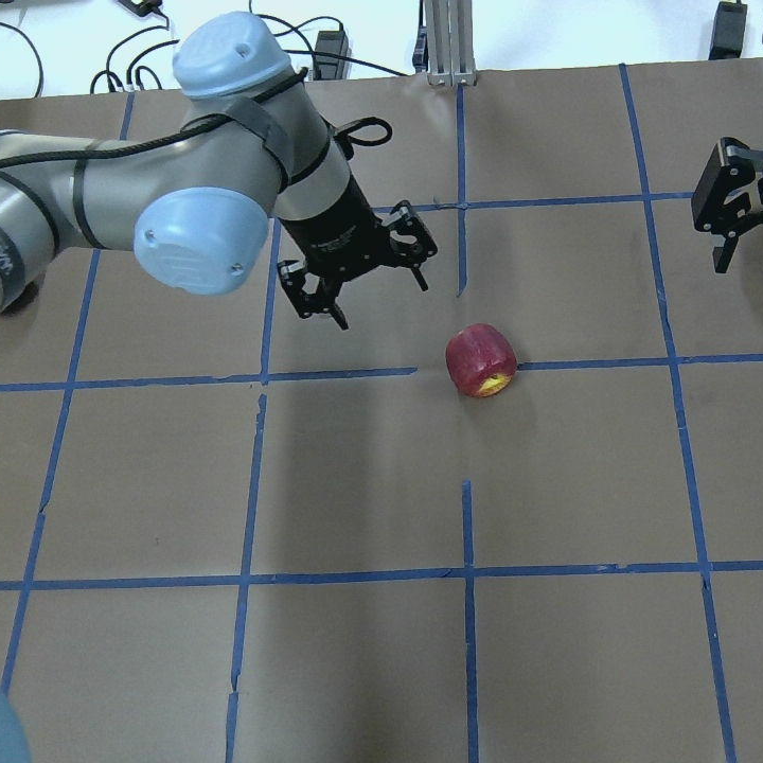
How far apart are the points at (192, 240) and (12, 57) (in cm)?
109.7
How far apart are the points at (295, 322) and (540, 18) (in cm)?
69.8
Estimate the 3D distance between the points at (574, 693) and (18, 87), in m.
1.255
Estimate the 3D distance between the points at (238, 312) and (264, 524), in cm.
27.9
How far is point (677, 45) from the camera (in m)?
1.184
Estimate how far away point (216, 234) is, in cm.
46.1
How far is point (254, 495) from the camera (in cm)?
83.4
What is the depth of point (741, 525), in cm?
79.4
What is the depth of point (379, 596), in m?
0.778
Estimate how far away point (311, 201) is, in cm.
60.1
